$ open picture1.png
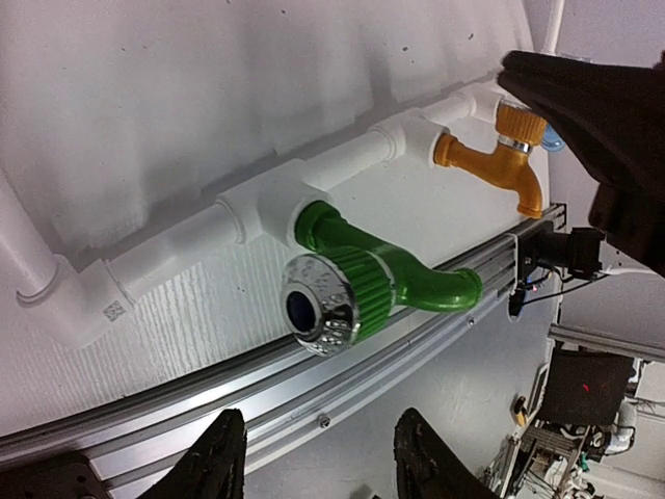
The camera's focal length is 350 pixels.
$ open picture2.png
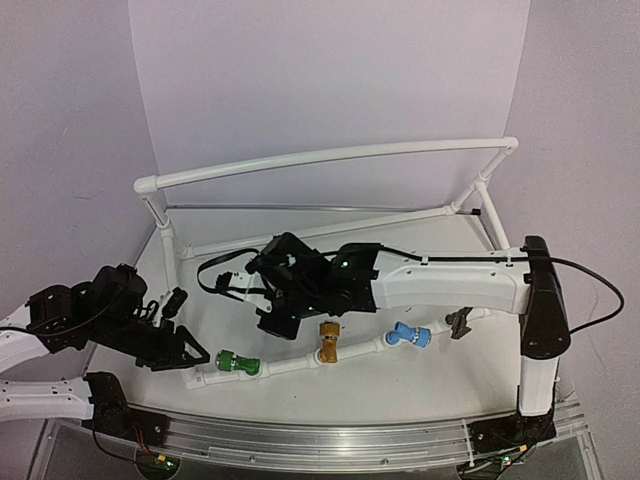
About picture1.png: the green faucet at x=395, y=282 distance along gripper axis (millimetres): 54
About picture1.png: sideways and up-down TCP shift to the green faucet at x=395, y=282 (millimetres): 27 to the right / 15 up
